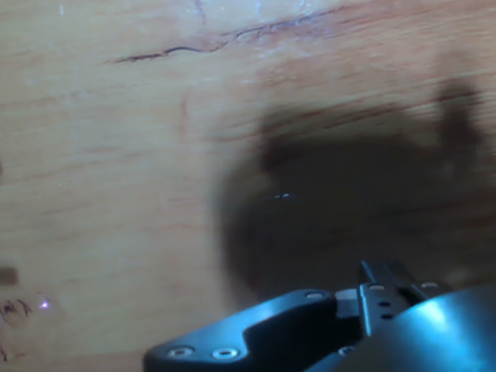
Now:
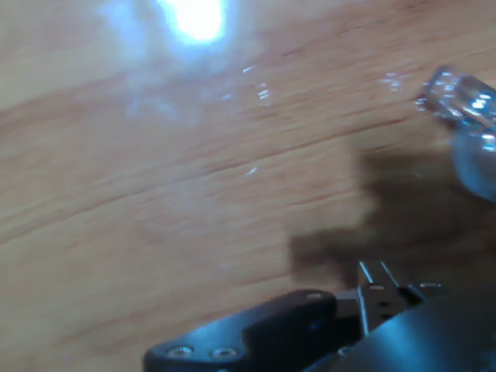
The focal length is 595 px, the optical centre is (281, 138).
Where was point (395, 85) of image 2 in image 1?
out of view
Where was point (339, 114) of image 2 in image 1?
out of view
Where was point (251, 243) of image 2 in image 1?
out of view
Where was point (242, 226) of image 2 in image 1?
out of view
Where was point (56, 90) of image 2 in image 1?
out of view
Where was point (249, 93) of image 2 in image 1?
out of view
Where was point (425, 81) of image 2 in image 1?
out of view
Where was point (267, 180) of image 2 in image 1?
out of view
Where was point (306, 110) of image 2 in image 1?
out of view
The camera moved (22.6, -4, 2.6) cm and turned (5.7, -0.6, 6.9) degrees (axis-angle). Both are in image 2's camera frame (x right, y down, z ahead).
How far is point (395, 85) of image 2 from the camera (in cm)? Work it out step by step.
Same point in image 1: out of view, so can't triangulate
Depth: about 39.1 cm
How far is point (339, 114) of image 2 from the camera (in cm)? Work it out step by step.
Same point in image 1: out of view, so can't triangulate
Depth: about 39.2 cm
